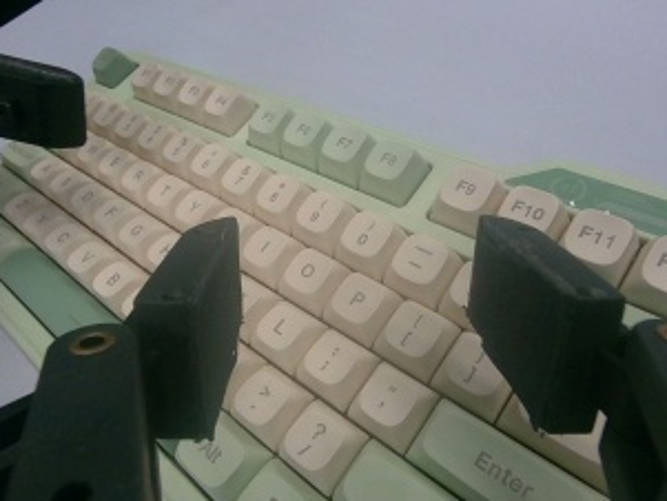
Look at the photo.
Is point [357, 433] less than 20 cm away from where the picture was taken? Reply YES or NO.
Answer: YES.
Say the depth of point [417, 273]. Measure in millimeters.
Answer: 136 mm.
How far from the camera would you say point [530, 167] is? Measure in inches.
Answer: 6.1 in.
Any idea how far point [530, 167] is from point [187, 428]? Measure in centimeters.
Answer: 12.9 cm.
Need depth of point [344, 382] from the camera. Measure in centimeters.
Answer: 12.6 cm.
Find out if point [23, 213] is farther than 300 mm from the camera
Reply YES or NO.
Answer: NO.
